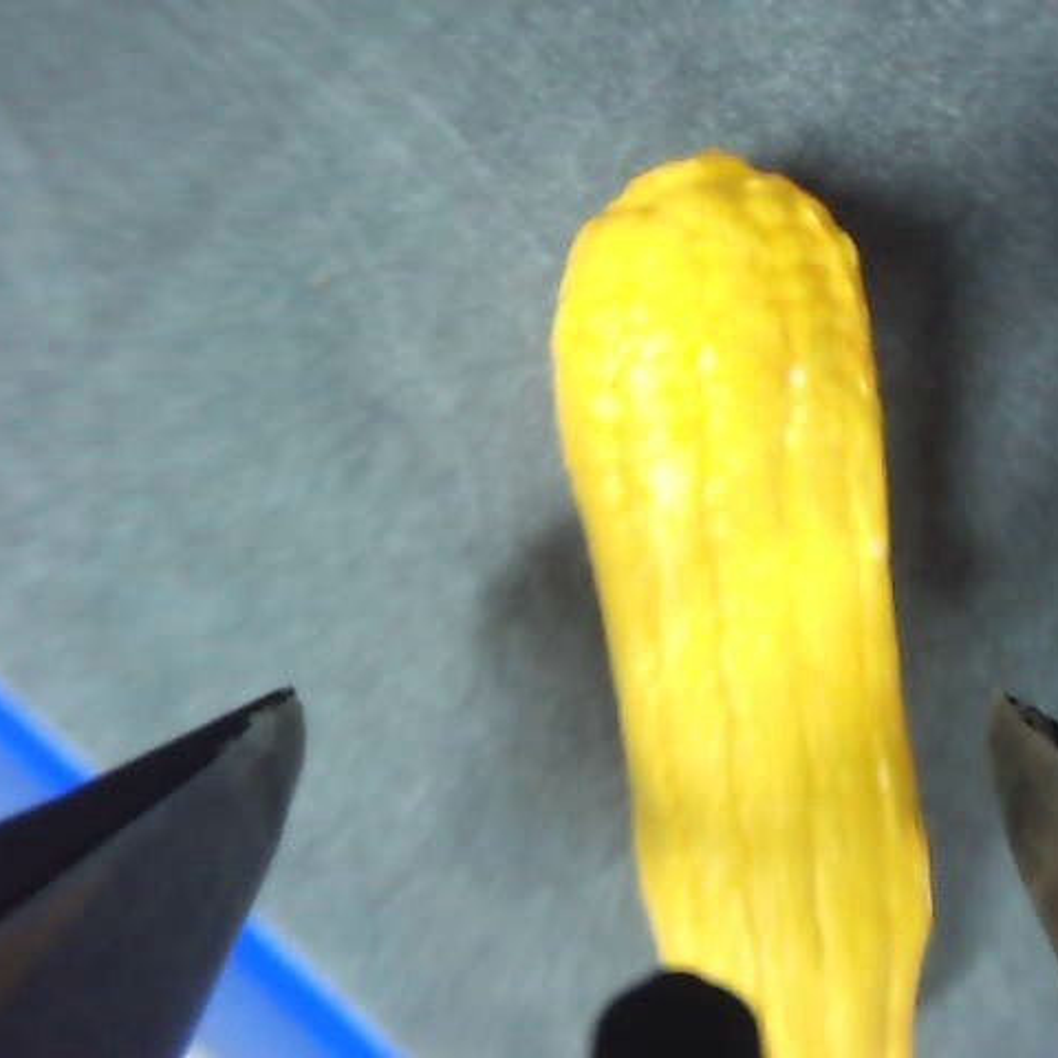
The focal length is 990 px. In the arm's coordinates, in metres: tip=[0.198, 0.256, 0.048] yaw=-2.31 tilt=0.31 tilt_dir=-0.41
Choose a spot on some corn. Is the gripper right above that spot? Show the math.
Corn: at (748, 598)
Spot straight below the gripper: (673, 764)
Offset right in the picture ≈ 0.010 m
Offset up in the picture ≈ 0.022 m
Picture right, in the arm's axes = (cos(yaw), sin(yaw)) = (cos(-2.31), sin(-2.31)) = (-0.674, -0.739)
Picture up, in the arm's axes = (-sin(yaw), cos(yaw)) = (0.739, -0.674)
Move = offset right × picture right + offset up × picture up = 0.010 × (-0.674, -0.739) + 0.022 × (0.739, -0.674) = (0.010, -0.022) m
Target = tip + move = (0.198, 0.256) + (0.010, -0.022) = (0.208, 0.234) m
Distance to move = √(0.010² + (-0.022)²) = 0.024 m
Lined up (within 0.02 m)? 0.024 ≥ 0.02, so no
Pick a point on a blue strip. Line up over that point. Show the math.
Blue strip: at (298, 970)
Spot straight below the gripper: (673, 764)
Offset right in the picture ≈ -0.070 m
Offset up in the picture ≈ -0.054 m
Picture right, in the arm's axes = (cos(yaw), sin(yaw)) = (cos(-2.31), sin(-2.31)) = (-0.674, -0.739)
Picture up, in the arm's axes = (-sin(yaw), cos(yaw)) = (0.739, -0.674)
Move = offset right × picture right + offset up × picture up = -0.070 × (-0.674, -0.739) + (-0.054) × (0.739, -0.674) = (0.007, 0.088) m
Target = tip + move = (0.198, 0.256) + (0.007, 0.088) = (0.205, 0.344) m
Distance to move = √(0.007² + 0.088²) = 0.088 m
Lined up already (within 0.02 m)? 0.088 ≥ 0.02, so no
